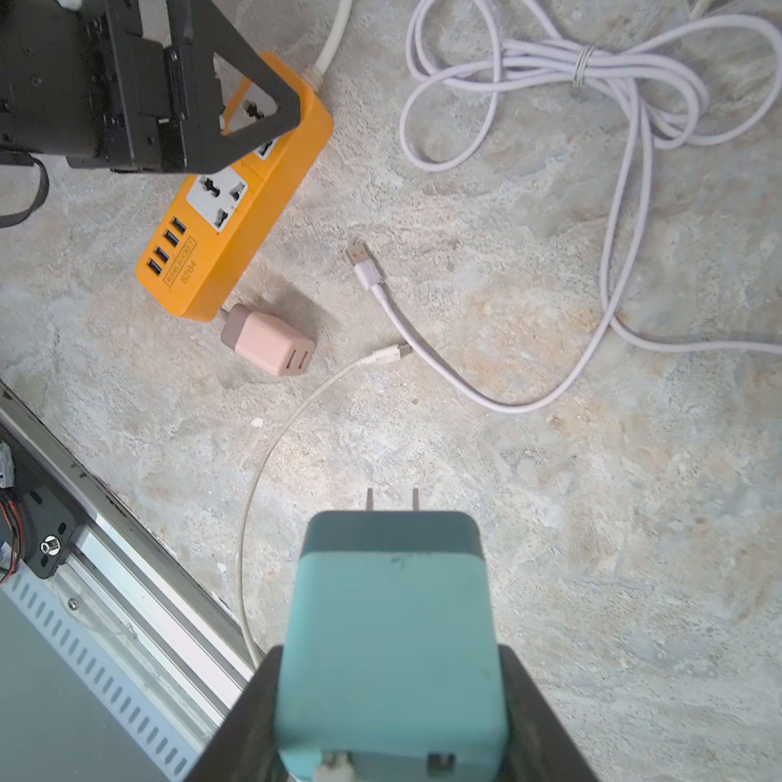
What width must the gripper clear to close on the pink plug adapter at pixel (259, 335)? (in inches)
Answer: My estimate is 1.2 in.
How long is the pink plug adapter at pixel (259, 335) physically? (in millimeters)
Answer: I make the pink plug adapter at pixel (259, 335) about 57 mm.
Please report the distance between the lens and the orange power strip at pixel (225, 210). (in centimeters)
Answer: I'd say 28.0 cm.
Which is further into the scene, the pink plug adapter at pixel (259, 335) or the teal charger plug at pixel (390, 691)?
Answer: The pink plug adapter is the farther one.
